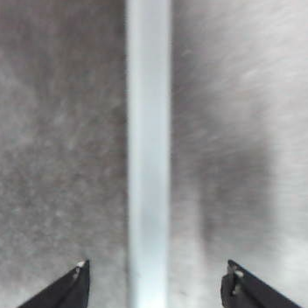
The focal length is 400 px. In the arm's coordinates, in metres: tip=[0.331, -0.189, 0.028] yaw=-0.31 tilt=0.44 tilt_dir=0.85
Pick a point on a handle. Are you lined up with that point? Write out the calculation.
Handle: at (149, 204)
Where the gripper would land: (156, 274)
Error right in the image ≈ -0.004 m
Error up in the image ≈ 0.024 m
Image right, in the arm's axes = (cos(yaw), sin(yaw)) = (cos(-0.31), sin(-0.31)) = (0.952, -0.305)
Image up, in the arm's axes = (-sin(yaw), cos(yaw)) = (0.305, 0.952)
Move = error right × image right + error up × image up = -0.004 × (0.952, -0.305) + 0.024 × (0.305, 0.952) = (0.004, 0.024) m
Goal = tip + move = (0.331, -0.189) + (0.004, 0.024) = (0.335, -0.165) m
Length of the move = √(0.004² + 0.024²) = 0.024 m
Lined up (within 0.02 m)? 0.024 ≥ 0.02, so no
